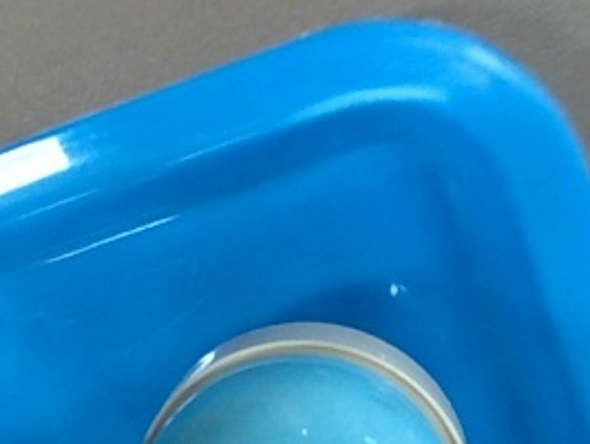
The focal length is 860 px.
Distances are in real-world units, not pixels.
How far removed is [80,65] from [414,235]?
0.263ft

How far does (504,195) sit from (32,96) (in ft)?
0.342

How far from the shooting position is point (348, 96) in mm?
146

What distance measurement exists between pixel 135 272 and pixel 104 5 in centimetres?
5.8

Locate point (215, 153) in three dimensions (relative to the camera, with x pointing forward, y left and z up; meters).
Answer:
(0.153, 0.014, 0.012)

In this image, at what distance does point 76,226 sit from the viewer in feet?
0.583

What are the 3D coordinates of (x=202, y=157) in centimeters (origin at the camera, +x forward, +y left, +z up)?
(15.3, 1.6, 1.2)

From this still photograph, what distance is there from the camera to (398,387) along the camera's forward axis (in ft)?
0.489

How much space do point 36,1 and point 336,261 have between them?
8.5cm

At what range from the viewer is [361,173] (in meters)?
0.179

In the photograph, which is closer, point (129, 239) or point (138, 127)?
point (138, 127)

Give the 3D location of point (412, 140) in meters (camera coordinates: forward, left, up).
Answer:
(0.170, -0.024, 0.016)

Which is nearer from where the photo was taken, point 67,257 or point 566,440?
point 566,440

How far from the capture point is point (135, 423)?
197mm

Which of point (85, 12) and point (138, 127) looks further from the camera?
point (85, 12)

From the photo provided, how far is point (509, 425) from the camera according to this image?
0.184 m

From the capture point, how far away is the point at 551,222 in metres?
0.146

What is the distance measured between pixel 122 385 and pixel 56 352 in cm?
1.7

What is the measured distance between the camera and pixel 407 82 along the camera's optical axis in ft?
0.473

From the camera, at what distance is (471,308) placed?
0.181 meters

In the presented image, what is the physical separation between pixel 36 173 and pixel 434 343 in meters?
0.088
